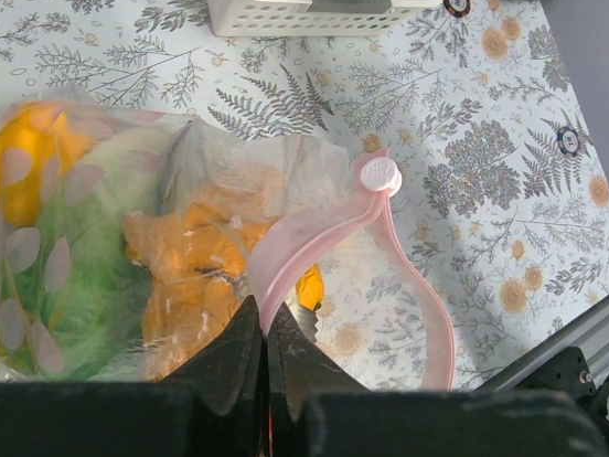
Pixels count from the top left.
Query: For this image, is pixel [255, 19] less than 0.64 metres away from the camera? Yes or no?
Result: yes
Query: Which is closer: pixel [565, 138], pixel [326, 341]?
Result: pixel [326, 341]
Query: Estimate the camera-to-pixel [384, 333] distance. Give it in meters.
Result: approx. 0.467 metres
